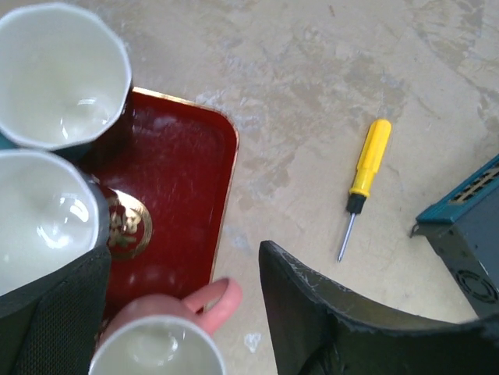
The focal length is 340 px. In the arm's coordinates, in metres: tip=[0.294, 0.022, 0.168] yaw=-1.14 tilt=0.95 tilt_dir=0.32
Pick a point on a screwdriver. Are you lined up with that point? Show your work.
Screwdriver: at (373, 151)
Going straight down, the gripper lands at: (168, 237)
Error right in the picture: about 0.194 m
Error up in the picture: about 0.082 m
Picture right, in the arm's axes = (cos(yaw), sin(yaw)) = (cos(-1.14), sin(-1.14)) = (0.418, -0.909)
Picture up, in the arm's axes = (-sin(yaw), cos(yaw)) = (0.909, 0.418)
Move = error right * picture right + error up * picture up = 0.194 * (0.418, -0.909) + 0.082 * (0.909, 0.418) = (0.156, -0.142) m
Goal = tip + move = (0.294, 0.022) + (0.156, -0.142) = (0.450, -0.120) m
Distance to move = sqrt(0.156^2 + (-0.142)^2) = 0.211 m
Lined up (within 0.02 m)? 0.211 >= 0.02, so no
